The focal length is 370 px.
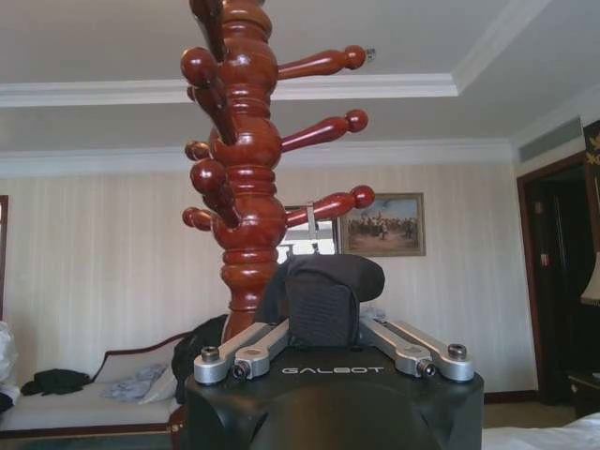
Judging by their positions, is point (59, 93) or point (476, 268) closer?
point (59, 93)

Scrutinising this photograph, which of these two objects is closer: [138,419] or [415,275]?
[138,419]

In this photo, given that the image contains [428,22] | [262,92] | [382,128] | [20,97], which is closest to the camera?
[262,92]

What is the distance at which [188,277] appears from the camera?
344.1cm

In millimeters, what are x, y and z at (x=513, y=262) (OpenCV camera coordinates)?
(2056, 320, 3571)

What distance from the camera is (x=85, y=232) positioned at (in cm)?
345.4

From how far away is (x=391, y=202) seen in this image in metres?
3.58

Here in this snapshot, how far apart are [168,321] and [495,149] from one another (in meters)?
3.59

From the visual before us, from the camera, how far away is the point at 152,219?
349.1cm

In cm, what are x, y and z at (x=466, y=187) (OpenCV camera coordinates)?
(162.7, -41.7, 364.2)

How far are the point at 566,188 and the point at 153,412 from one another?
402.0 centimetres

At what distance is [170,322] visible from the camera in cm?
338.5

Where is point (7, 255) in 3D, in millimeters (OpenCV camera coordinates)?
(-2743, 236, 3403)

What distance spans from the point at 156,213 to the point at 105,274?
0.73m

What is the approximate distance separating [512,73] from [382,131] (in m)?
1.18

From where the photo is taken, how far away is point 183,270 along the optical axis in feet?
11.31

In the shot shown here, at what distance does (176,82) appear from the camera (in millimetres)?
2546

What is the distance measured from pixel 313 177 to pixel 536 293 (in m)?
2.36

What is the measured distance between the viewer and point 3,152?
341.3 centimetres

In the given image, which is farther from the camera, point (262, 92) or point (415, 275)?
point (415, 275)

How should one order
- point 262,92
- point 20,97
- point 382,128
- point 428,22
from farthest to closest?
1. point 382,128
2. point 20,97
3. point 428,22
4. point 262,92

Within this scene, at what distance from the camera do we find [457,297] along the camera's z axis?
138.38 inches

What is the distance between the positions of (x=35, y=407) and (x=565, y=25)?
13.555 ft
